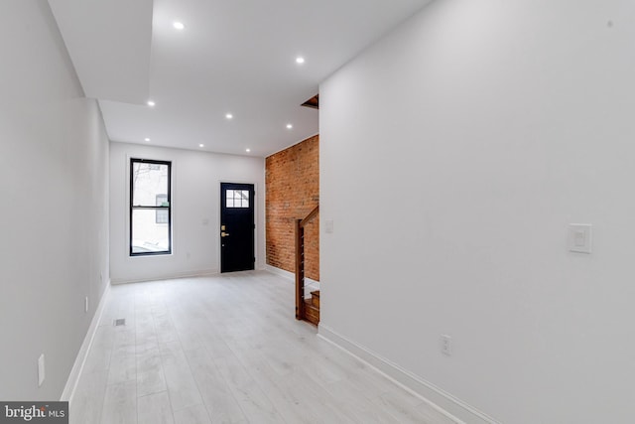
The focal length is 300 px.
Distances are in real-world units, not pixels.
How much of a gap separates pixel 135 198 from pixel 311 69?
5.06 meters

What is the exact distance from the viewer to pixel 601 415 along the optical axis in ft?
4.61

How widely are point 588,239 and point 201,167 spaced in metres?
6.90

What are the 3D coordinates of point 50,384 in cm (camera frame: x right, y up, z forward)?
(-156, -101, 177)

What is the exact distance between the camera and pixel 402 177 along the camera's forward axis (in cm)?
245

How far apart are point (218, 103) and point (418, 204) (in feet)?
10.3

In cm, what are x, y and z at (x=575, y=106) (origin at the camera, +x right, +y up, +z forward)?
(126, 51, 149)

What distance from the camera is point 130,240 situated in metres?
6.25

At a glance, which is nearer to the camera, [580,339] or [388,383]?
[580,339]

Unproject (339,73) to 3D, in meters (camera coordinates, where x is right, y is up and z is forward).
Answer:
(0.23, 1.45, 3.19)

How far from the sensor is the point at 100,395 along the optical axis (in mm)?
2295

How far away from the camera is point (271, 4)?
2.22 m

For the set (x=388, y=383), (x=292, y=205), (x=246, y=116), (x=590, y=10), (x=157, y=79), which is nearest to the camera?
(x=590, y=10)

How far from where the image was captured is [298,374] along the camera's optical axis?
8.46 ft

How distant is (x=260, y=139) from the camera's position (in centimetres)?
601

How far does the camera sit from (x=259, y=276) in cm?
680

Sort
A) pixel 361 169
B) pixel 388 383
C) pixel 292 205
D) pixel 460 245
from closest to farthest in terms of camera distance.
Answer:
pixel 460 245, pixel 388 383, pixel 361 169, pixel 292 205

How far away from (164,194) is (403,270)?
5932 millimetres

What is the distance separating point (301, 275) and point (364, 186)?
1682 millimetres

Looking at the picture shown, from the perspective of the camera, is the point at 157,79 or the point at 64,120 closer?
the point at 64,120

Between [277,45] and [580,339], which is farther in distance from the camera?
[277,45]

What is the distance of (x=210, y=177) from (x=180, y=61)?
14.0ft

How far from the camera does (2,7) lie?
117 centimetres
